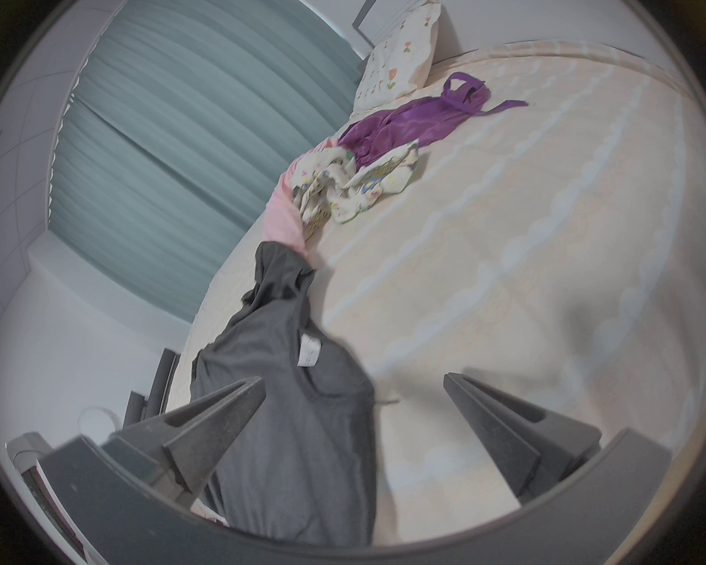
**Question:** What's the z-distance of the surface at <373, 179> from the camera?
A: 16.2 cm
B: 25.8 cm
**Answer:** B

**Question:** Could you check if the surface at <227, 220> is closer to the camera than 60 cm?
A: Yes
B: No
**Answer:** B

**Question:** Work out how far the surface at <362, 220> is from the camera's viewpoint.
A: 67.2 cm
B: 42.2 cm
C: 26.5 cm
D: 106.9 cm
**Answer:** C

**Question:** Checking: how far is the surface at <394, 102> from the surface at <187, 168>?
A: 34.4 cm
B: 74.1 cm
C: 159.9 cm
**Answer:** C

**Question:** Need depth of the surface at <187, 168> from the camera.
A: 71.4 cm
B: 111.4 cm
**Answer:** B

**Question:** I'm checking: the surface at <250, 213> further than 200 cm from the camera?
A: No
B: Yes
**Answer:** A

